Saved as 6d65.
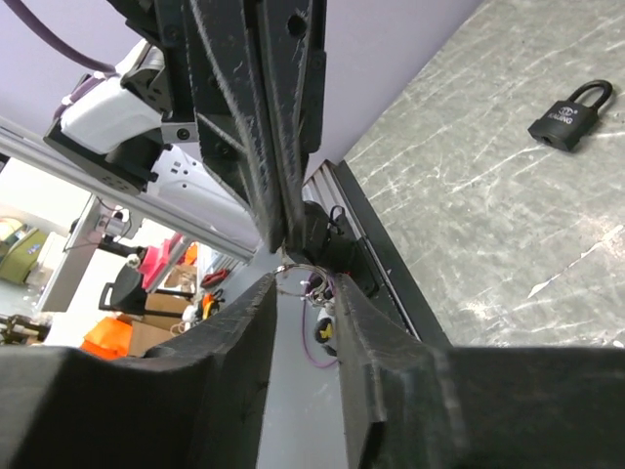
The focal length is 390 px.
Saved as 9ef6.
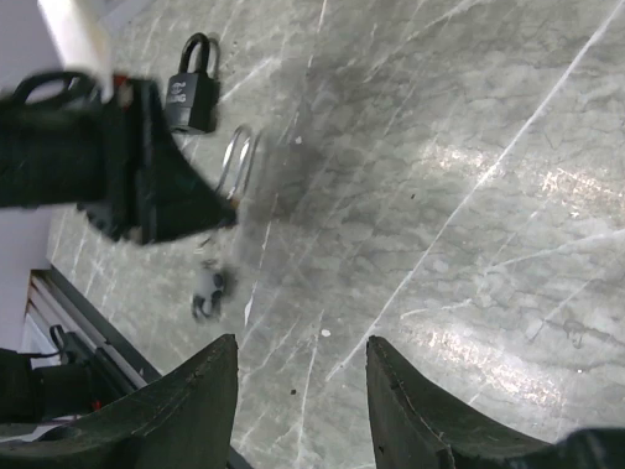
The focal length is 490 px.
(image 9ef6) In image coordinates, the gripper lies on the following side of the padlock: right.
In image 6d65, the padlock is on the right.
